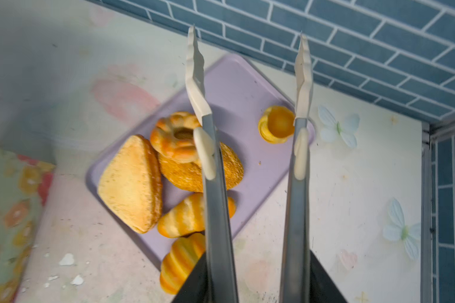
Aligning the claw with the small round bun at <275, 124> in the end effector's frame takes 2 inches right and 2 inches down.
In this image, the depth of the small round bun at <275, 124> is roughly 15 inches.
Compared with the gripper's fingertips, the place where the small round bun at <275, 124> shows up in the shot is higher.
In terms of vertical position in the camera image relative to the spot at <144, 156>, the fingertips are further down.
